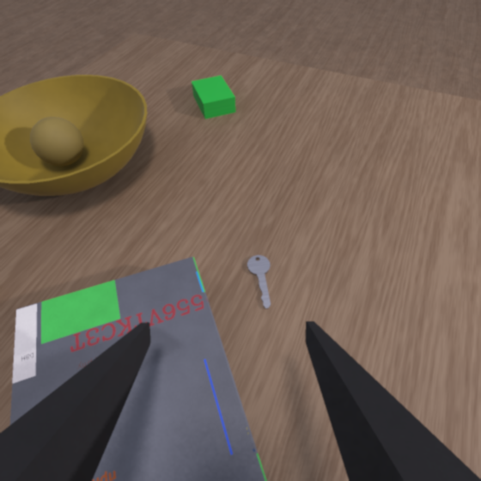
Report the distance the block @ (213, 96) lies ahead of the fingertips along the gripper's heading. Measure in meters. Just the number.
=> 0.288
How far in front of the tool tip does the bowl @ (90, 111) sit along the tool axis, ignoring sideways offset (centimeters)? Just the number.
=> 26.6
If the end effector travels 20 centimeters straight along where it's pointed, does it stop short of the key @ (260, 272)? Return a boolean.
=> False
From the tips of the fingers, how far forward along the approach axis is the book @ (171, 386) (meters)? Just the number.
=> 0.018
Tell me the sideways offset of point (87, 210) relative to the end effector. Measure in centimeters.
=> 15.2 to the left
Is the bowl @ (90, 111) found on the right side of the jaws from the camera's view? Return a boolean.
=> False
